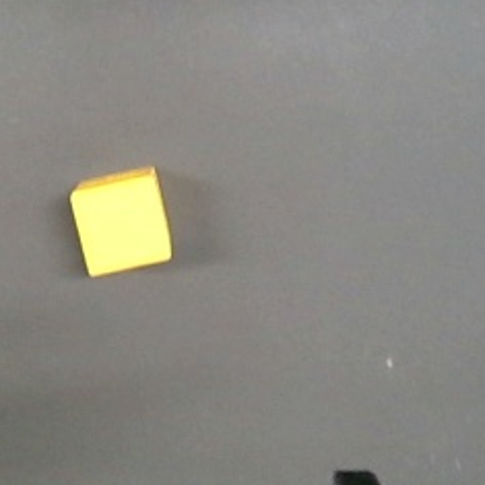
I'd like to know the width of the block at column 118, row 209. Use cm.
5 centimetres

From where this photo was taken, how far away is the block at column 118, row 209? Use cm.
46 centimetres

